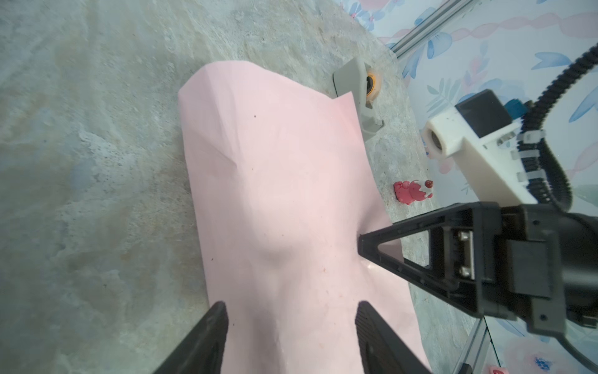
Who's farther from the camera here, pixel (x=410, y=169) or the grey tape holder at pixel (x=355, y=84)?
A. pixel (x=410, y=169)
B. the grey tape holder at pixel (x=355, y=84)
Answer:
A. pixel (x=410, y=169)
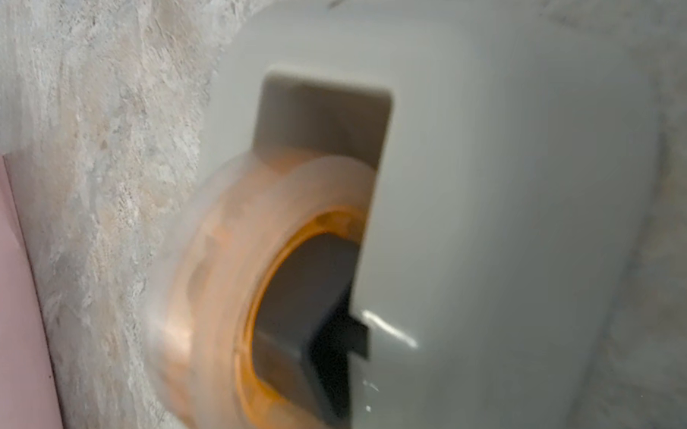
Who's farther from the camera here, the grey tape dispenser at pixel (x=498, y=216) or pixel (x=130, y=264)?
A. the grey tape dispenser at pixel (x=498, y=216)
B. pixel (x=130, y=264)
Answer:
B. pixel (x=130, y=264)
